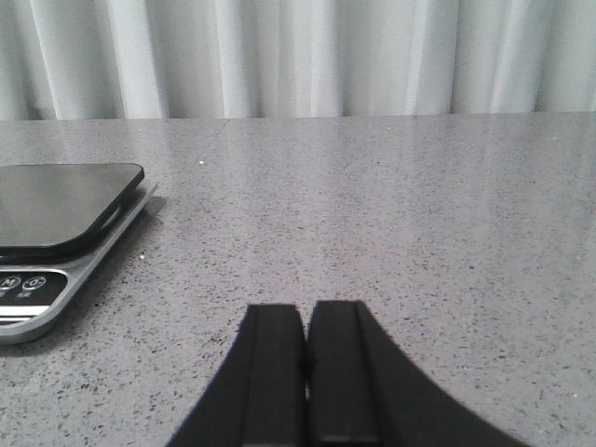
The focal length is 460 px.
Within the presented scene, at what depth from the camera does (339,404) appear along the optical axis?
2.95 inches

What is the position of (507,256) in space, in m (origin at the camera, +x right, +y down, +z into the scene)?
(0.144, 0.030, 0.313)

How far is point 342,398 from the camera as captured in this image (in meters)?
0.076

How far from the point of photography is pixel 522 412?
7.83 inches

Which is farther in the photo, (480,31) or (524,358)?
(480,31)

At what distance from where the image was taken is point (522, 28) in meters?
0.625

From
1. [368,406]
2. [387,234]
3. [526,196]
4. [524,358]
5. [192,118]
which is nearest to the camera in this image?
[368,406]

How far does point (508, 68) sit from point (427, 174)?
1.002ft

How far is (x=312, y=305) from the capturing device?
0.270 m

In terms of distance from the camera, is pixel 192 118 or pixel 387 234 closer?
pixel 387 234

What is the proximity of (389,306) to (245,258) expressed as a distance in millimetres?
107

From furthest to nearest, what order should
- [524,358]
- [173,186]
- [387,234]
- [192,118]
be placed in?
[192,118], [173,186], [387,234], [524,358]

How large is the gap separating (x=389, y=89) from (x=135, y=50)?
1.224 ft

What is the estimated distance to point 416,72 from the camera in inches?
25.95

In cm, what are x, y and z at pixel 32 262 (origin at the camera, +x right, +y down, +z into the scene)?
(-15.6, 2.9, 27.5)

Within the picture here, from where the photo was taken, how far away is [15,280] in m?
0.263

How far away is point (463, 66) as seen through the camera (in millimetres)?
675

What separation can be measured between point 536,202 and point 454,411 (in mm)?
370

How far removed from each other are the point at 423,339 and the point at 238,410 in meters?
0.190

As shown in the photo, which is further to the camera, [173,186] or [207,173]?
[207,173]

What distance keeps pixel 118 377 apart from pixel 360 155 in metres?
0.364

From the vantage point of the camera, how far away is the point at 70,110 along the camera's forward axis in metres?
0.703

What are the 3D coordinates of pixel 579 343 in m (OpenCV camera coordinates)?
(0.145, 0.067, 0.236)
